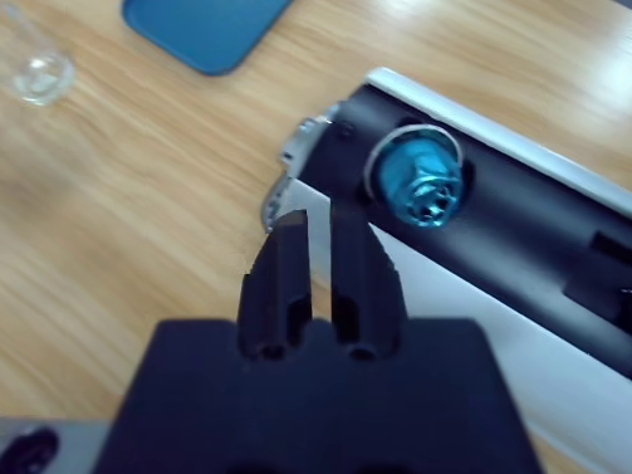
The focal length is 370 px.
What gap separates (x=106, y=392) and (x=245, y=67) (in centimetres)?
35.6

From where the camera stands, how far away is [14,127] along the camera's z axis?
41.6cm

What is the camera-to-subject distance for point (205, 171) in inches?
15.15

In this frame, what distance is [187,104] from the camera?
15.85 inches

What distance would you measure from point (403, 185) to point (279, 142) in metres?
0.279

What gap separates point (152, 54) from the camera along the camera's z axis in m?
0.420

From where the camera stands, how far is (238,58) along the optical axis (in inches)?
15.63

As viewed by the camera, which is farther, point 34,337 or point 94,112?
point 94,112

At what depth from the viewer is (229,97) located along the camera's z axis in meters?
0.401

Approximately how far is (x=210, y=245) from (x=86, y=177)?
0.523 ft

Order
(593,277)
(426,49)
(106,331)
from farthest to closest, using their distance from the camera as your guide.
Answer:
(426,49), (106,331), (593,277)

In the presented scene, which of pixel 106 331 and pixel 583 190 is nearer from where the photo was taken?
pixel 583 190

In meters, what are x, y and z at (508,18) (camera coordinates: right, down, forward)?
(0.205, -0.233, 0.391)

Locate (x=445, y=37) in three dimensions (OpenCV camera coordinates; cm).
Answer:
(13.8, -21.3, 39.4)

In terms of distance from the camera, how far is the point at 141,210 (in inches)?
15.04

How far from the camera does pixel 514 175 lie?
0.452ft

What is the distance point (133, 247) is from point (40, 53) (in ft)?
0.905

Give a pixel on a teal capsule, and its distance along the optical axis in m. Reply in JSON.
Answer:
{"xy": [422, 184], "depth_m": 0.123}
